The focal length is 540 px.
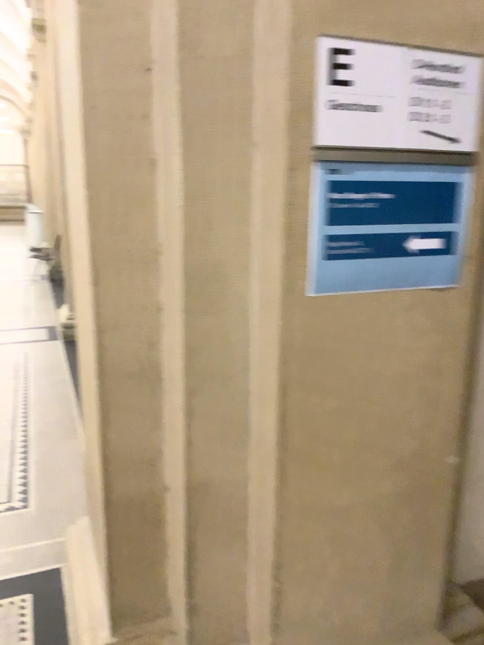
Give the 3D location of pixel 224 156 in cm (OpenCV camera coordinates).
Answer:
(-4, -37, 121)

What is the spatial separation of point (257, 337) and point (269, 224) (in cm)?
27

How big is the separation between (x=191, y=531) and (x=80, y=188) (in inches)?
35.7

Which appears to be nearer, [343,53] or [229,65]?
[343,53]

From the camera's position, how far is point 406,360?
132 cm

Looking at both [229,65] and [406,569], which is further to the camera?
[406,569]

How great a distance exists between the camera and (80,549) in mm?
1992

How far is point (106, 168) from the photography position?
1.29 m

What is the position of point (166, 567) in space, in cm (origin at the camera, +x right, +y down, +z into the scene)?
(-23, 73, 159)

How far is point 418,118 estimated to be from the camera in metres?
1.18

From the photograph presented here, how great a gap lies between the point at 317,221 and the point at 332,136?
0.18m

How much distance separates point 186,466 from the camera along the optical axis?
4.49ft

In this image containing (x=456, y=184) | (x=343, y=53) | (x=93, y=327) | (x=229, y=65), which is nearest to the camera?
(x=343, y=53)

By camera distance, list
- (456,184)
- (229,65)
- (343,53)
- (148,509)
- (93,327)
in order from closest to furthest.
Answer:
1. (343,53)
2. (229,65)
3. (456,184)
4. (93,327)
5. (148,509)

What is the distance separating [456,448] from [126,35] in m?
1.47

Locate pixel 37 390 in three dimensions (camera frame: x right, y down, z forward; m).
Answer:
(-1.55, 0.53, 4.07)

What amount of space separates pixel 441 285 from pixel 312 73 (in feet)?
1.90

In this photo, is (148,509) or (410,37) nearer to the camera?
(410,37)

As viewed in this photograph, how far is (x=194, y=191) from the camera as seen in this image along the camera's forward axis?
3.98 ft

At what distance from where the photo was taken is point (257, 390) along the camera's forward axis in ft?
4.37

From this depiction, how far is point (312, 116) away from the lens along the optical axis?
1.08m

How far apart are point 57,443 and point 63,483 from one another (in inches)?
18.3

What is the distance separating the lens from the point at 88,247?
1.32 meters
